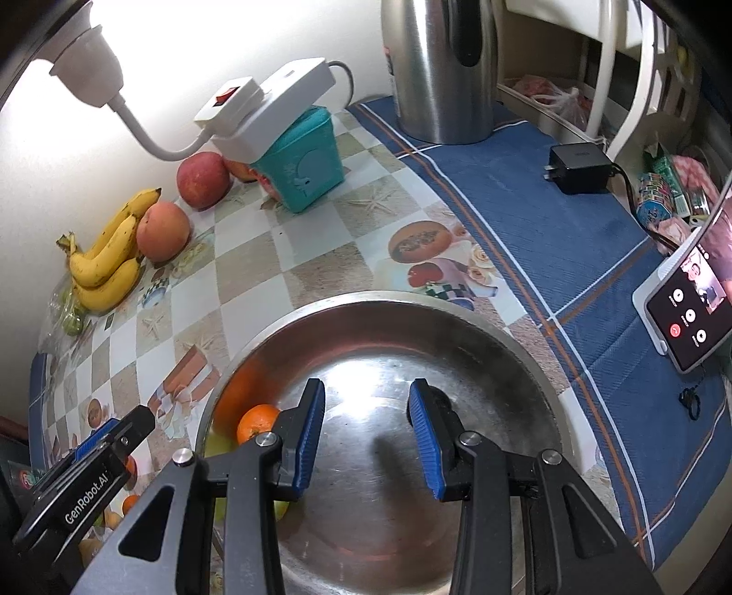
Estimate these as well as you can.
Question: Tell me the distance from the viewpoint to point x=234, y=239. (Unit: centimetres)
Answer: 26.6 cm

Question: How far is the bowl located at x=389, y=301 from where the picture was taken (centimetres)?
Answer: 16.8 cm

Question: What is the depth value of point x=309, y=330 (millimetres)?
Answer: 180 mm

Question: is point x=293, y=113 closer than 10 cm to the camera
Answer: nope

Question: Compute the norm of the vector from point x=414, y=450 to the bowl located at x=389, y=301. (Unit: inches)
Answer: 3.8 in

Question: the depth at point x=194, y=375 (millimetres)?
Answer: 212 mm

